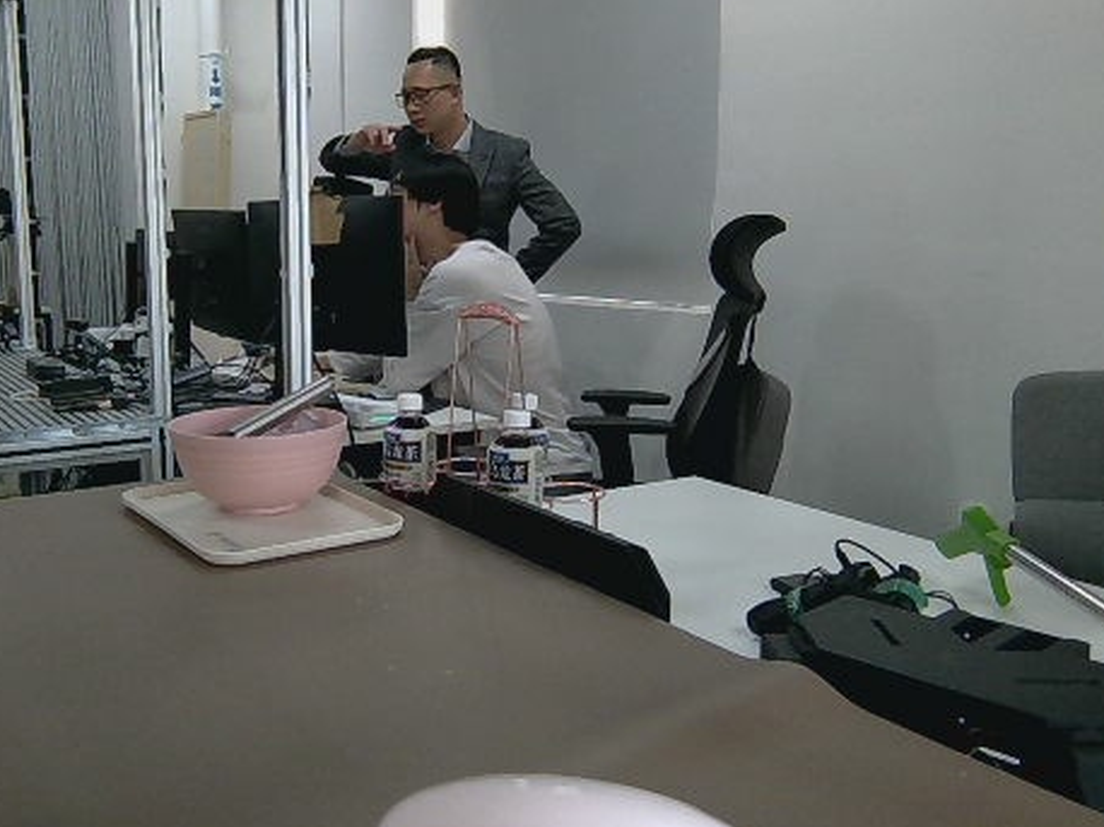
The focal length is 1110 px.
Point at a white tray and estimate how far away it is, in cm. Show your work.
Position in the image: (336, 519)
Edge pixels: (147, 520), (397, 528)
Size in the image = √((397 - 147)² + (528 - 520)²) = 250 px
Actual size ≈ 26.6 cm
Distance from the camera = focal length · actual size / size in the image = 1110 · 26.6 / 250 = 118.1 cm
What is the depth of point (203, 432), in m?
1.266
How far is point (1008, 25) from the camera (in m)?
2.531
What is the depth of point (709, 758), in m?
0.672
